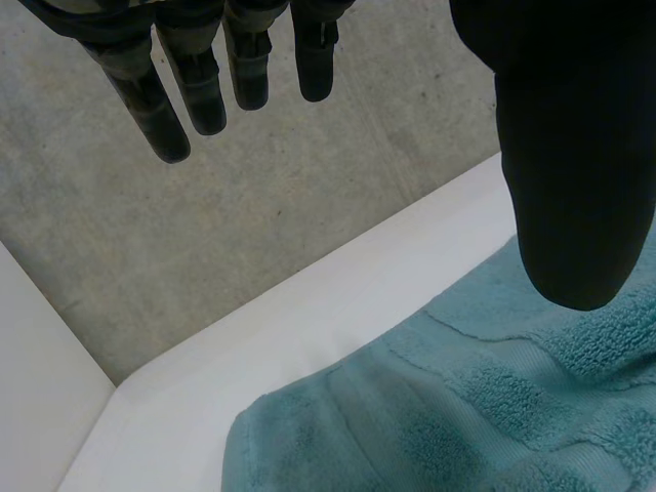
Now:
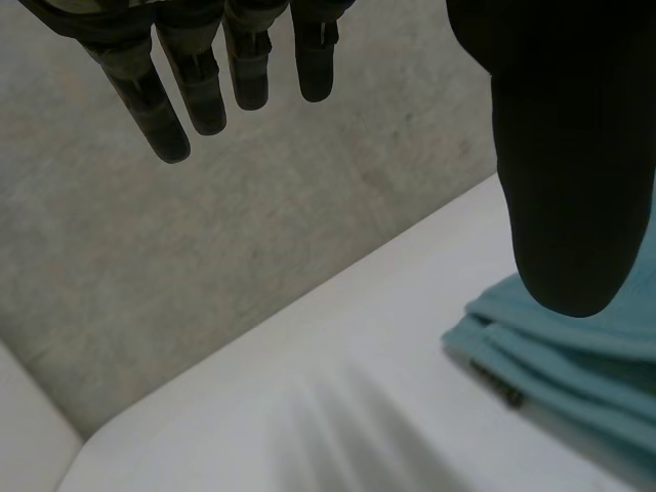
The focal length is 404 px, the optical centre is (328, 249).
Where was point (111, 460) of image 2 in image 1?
[144, 400]
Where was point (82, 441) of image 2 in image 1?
[113, 386]
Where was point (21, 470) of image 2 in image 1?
[62, 405]
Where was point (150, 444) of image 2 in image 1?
[180, 386]
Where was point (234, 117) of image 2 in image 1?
hidden
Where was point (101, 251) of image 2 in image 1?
[131, 205]
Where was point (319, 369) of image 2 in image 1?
[345, 319]
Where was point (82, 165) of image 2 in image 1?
[112, 118]
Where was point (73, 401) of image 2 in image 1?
[105, 348]
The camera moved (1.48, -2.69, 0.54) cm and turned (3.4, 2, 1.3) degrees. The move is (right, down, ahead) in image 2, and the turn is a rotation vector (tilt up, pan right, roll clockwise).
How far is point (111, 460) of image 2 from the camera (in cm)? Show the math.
Same point in image 1: (144, 400)
Lens distortion: small
With the camera's turn undone = (144, 400) rotated by (-3.4, -2, -1.3) degrees = (126, 435)
Disparity in y = 435 − 460 = -25 px
Pixels from centre = 435 − 249 = 186 px
Depth = (focal length × move down − pixels from centre × move ahead) ÷ disparity = (404 × (-2.69) − 186 × 0.54) ÷ (-25) = (-1086.76 − 100.44) ÷ (-25) = -1187.2 ÷ (-25) = 47.5 cm
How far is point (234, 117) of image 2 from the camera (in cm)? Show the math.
Same point in image 1: hidden, so can't triangulate
Depth by eye ≈ 61.4 cm
